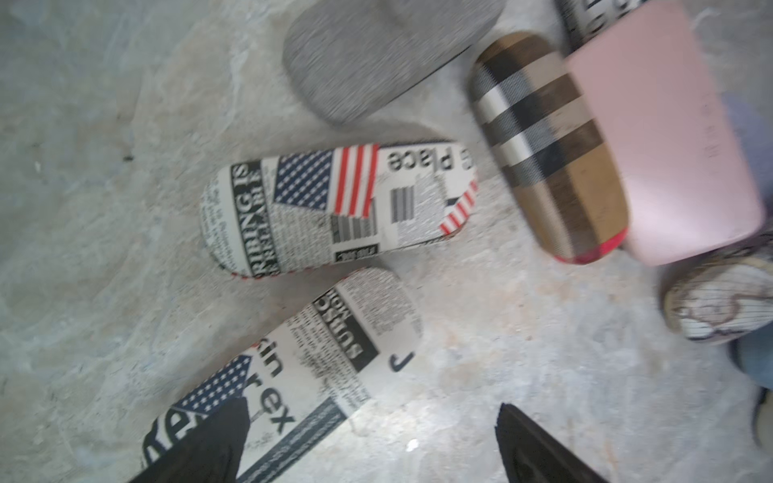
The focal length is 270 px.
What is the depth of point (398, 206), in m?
0.153
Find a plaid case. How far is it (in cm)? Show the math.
Pixel: (551, 153)
Endpoints: (496, 41), (602, 256)
Size in pixels = √((602 - 496)² + (256 - 41)²) = 240 px
Real size ≈ 15.3 cm
Distance from the camera = focal length × real size / size in pixels = 270 × 15.3 / 240 = 17.2 cm
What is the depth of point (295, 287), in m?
0.169
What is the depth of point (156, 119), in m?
0.155
